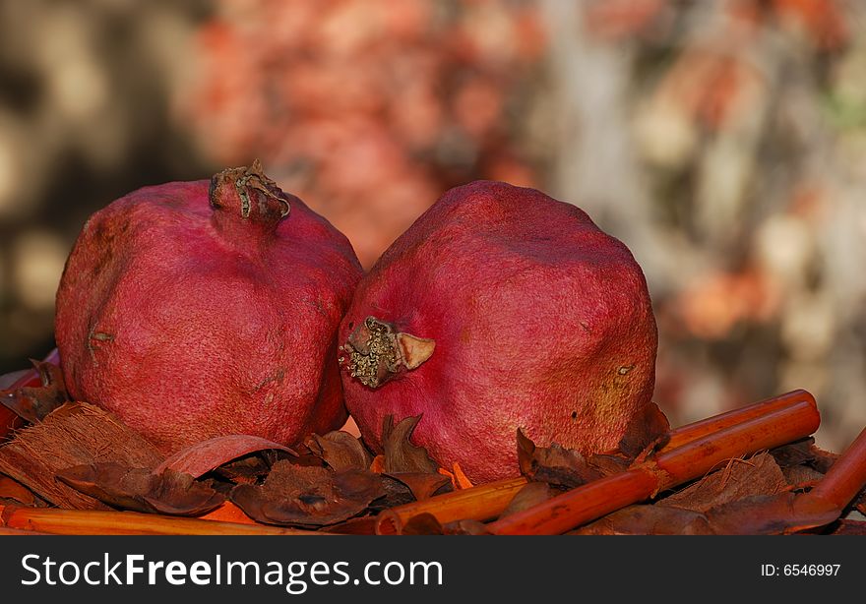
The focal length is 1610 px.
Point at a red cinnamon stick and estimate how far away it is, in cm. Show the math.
Position in the image: (664, 469)
Opposite edges: (490, 531), (815, 410)
Size in pixels = √((815 − 490)² + (531 − 410)²) = 347 px
True size ≈ 8.6 cm
Distance = focal length × true size ÷ size in pixels = 1610 × 8.6 ÷ 347 = 39.9 cm
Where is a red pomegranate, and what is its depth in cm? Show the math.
Position in the image: (499, 332)
Opposite edges: (342, 346), (652, 317)
Size in pixels = √((652 − 342)² + (346 − 317)²) = 311 px
True size ≈ 8.0 cm
Distance = focal length × true size ÷ size in pixels = 1610 × 8.0 ÷ 311 = 41.4 cm
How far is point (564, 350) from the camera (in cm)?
40.6
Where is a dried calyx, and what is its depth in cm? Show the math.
Position in the image: (383, 352)
Opposite edges: (340, 356), (435, 346)
Size in pixels = √((435 − 340)² + (356 − 346)²) = 96 px
True size ≈ 2.4 cm
Distance = focal length × true size ÷ size in pixels = 1610 × 2.4 ÷ 96 = 40.2 cm
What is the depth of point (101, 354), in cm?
43.2
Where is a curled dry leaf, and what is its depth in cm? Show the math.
Position in the image: (142, 488)
Opposite edges: (57, 474), (224, 500)
Size in pixels = √((224 − 57)² + (500 − 474)²) = 169 px
True size ≈ 4.2 cm
Distance = focal length × true size ÷ size in pixels = 1610 × 4.2 ÷ 169 = 40.0 cm
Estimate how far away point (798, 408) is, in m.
0.434
